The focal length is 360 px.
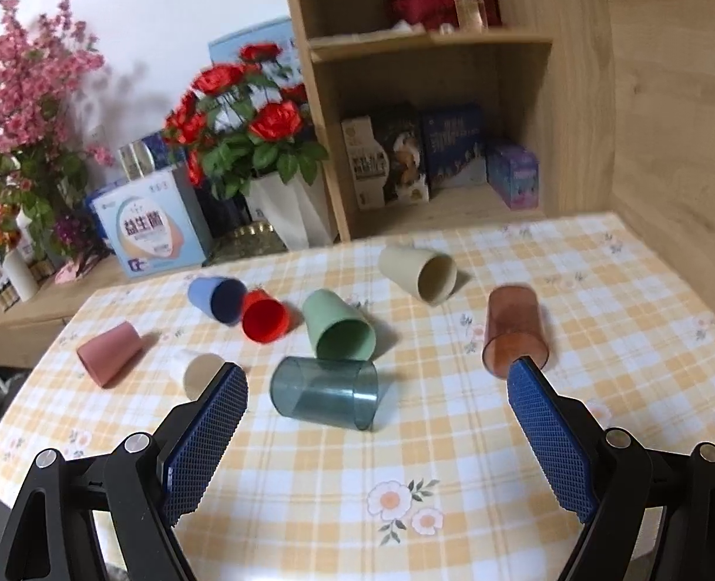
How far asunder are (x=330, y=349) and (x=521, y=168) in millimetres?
542

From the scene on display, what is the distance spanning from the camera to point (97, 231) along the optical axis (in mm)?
992

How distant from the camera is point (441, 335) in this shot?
436 millimetres

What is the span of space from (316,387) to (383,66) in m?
0.789

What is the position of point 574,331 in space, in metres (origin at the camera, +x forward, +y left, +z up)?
(0.384, -0.263, -0.053)

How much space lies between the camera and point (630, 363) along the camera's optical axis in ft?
1.047

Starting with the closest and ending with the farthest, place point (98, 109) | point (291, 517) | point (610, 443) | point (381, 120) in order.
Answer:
point (610, 443) < point (291, 517) < point (381, 120) < point (98, 109)

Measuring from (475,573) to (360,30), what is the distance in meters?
0.974

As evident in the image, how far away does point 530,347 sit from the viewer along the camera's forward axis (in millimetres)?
330

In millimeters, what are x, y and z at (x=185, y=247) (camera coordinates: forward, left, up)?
(796, 412, 99)

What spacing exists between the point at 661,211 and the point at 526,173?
1.006 ft

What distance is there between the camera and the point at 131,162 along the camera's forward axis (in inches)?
30.65

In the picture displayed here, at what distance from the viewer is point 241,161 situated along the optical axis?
0.560 meters

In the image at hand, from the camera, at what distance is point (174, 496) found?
0.214 ft

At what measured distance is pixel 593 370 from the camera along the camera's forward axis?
0.330 meters

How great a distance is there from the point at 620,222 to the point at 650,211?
0.096m

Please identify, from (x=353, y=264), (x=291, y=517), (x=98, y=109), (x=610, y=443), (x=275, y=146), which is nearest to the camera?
(x=610, y=443)

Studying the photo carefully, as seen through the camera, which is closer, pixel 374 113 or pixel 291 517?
pixel 291 517

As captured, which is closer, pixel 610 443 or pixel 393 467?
pixel 610 443

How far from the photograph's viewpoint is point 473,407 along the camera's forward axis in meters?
0.339

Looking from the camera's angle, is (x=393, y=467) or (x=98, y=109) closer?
(x=393, y=467)

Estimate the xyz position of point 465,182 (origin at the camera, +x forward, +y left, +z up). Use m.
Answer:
(0.869, -0.274, 0.273)

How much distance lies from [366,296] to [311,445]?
0.251 m
